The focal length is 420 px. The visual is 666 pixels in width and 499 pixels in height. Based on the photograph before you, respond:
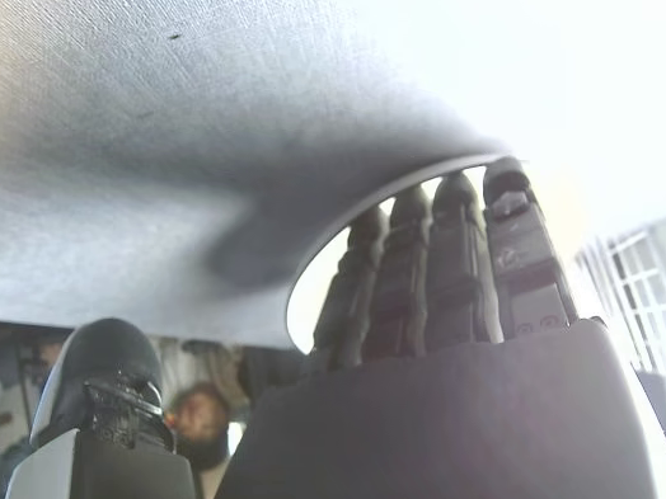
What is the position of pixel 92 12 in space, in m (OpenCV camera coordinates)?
(-0.048, -0.047, 0.088)

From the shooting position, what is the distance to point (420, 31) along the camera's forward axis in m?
0.117

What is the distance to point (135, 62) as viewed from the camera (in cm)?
10.3

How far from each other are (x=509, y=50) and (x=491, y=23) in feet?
0.055

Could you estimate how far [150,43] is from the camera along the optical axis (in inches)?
3.90

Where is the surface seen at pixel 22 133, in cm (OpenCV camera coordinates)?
(-8.2, -3.0, 11.5)

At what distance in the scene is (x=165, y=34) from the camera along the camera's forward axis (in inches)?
3.87

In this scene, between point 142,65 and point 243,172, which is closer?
point 142,65

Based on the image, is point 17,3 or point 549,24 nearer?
point 17,3

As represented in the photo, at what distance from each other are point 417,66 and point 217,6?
61 mm

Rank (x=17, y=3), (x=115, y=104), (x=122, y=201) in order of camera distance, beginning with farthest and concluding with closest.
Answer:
(x=122, y=201), (x=115, y=104), (x=17, y=3)

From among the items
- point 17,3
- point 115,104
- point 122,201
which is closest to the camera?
point 17,3

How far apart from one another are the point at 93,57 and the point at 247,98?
39mm

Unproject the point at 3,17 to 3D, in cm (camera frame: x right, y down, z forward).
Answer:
(-6.3, -4.4, 8.4)

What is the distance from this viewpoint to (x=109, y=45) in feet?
0.318

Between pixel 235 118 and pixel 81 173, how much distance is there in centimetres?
5.3

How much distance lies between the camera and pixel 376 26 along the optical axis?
0.365 ft

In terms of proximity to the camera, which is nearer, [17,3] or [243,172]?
[17,3]

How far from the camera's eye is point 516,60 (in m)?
0.139

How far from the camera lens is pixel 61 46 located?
94 mm

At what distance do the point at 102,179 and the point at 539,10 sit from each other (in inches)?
5.60

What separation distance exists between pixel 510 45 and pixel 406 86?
0.033 m

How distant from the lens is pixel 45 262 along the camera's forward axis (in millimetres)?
193
